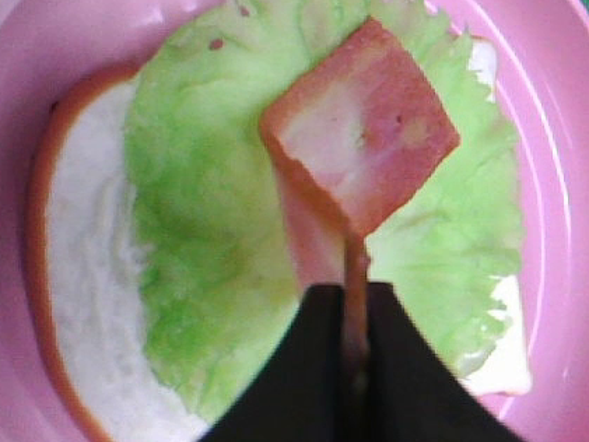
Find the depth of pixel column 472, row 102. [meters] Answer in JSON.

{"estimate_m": 0.191}

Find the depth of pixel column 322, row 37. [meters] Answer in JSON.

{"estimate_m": 0.169}

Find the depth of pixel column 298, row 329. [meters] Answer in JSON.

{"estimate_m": 0.100}

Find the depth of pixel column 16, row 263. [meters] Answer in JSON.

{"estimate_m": 0.150}

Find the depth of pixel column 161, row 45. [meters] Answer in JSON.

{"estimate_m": 0.160}

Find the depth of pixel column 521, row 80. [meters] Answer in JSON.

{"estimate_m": 0.217}

